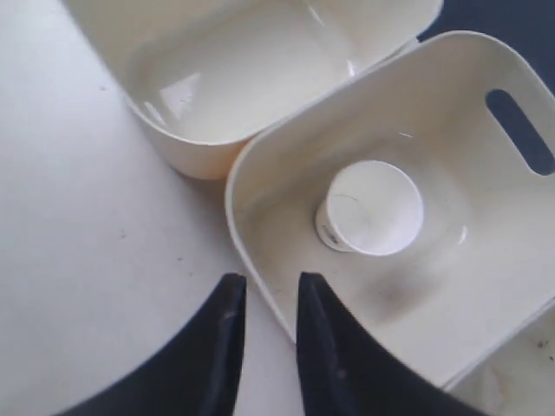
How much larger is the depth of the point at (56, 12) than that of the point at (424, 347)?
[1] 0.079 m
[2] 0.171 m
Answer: 1
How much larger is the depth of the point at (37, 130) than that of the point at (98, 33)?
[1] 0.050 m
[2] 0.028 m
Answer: 1
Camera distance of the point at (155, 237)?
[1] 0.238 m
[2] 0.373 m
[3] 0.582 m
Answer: 2
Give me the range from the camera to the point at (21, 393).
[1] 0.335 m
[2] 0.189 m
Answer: 1
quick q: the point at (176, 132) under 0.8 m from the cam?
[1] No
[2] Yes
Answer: 2
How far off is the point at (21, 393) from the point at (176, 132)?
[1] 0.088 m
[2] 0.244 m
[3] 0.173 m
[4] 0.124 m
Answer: 2
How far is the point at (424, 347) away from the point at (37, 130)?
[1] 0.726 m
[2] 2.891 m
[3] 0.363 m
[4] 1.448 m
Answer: 3
